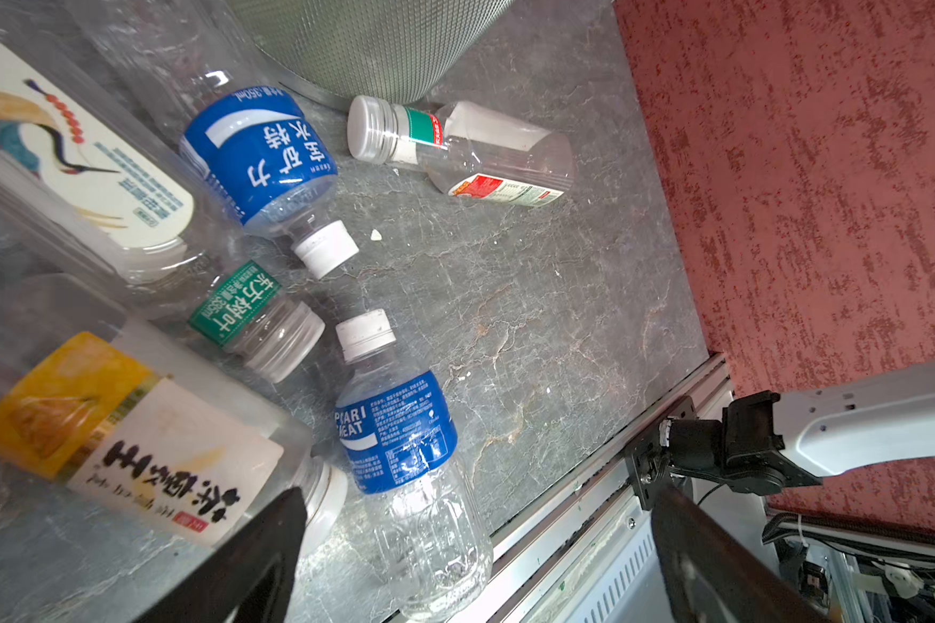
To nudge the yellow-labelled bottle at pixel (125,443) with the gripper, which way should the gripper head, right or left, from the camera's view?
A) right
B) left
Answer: B) left
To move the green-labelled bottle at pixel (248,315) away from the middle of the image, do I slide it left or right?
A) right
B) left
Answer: B) left
